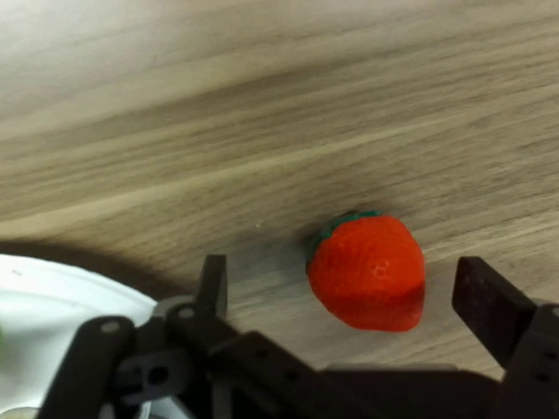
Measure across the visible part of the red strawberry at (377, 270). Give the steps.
Real size: about 4.5 cm
Edge pixels: (305, 269), (425, 272)
Size in the image = sqrt((425 - 305)^2 + (272 - 269)^2) = 120 px
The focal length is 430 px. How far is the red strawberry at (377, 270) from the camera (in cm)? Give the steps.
Distance = focal length * real size / size in the image = 430 * 4.5 / 120 = 16.1 cm
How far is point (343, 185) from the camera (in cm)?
18.3
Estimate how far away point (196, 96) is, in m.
0.165
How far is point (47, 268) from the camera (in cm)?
16.3
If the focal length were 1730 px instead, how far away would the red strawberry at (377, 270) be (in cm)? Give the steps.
Distance = focal length * real size / size in the image = 1730 * 4.5 / 120 = 64.9 cm
